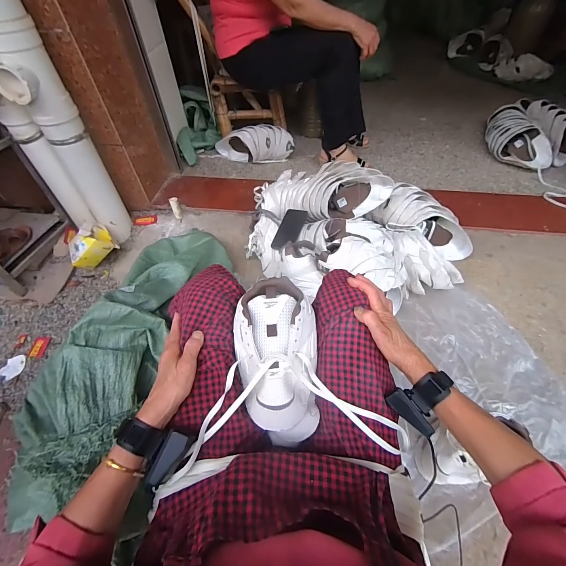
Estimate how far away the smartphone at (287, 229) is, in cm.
97.7
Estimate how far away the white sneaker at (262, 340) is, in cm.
46.4
